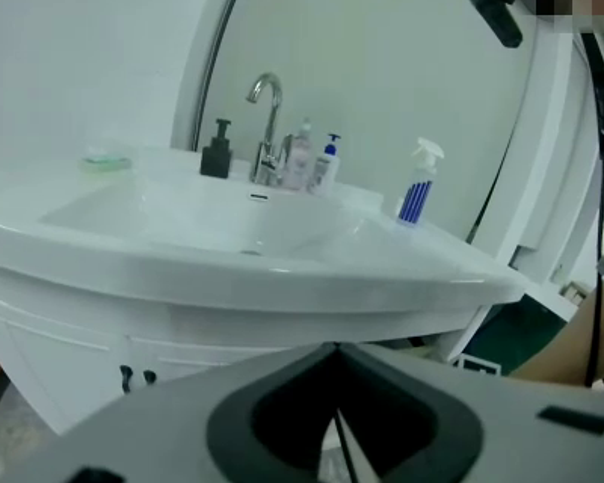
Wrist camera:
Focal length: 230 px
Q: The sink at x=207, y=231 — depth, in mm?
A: Roughly 539 millimeters from the viewpoint.
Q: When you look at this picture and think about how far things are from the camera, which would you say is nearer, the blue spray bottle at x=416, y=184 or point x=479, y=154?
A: It looks like the blue spray bottle at x=416, y=184 is nearer.
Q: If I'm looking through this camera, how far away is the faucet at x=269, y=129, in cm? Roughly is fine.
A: Roughly 53 centimeters from the viewpoint.
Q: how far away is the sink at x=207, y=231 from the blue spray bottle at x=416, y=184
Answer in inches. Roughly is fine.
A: I get 22 inches.
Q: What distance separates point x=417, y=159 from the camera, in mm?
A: Approximately 558 millimeters.
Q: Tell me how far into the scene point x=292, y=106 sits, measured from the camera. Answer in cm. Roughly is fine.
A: It's about 74 centimeters away.
